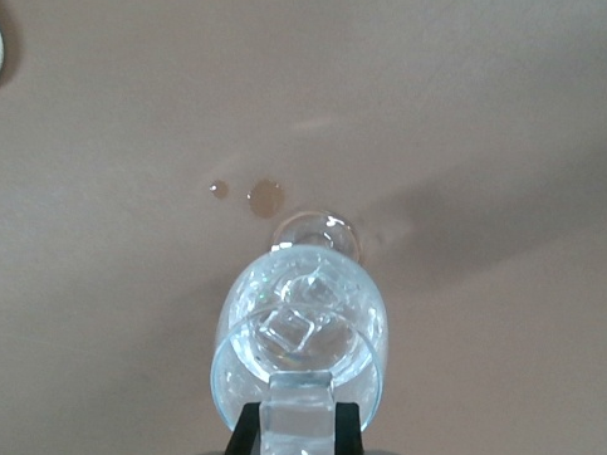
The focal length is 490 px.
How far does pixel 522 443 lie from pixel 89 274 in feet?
1.236

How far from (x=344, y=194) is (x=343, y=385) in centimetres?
19.7

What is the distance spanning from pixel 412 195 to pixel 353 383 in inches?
7.92

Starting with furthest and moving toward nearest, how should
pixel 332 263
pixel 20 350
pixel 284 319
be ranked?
1. pixel 20 350
2. pixel 332 263
3. pixel 284 319

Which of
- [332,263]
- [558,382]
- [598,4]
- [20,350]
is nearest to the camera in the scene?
[332,263]

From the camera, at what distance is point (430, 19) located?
0.331 m

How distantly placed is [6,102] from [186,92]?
0.130 m

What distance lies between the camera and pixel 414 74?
33.9 cm

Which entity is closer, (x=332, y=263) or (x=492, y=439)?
(x=332, y=263)

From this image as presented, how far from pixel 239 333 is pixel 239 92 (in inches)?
8.47

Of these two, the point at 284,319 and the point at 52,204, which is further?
the point at 52,204

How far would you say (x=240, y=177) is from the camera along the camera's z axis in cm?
36.2

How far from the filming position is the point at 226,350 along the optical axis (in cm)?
18.1

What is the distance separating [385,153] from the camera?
13.80 inches

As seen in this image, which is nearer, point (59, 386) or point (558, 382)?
point (558, 382)

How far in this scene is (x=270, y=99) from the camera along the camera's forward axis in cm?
35.0

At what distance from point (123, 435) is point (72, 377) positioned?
6.5cm

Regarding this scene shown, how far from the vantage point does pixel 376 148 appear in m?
0.350

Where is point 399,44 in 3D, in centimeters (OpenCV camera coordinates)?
(6.6, -12.5, 33.6)

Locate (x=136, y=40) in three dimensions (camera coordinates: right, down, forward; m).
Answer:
(-0.115, -0.129, 0.349)

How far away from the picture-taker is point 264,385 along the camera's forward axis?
0.178 meters

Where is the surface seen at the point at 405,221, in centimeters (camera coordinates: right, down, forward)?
(7.6, -0.4, 35.9)

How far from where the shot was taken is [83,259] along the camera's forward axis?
1.254 feet
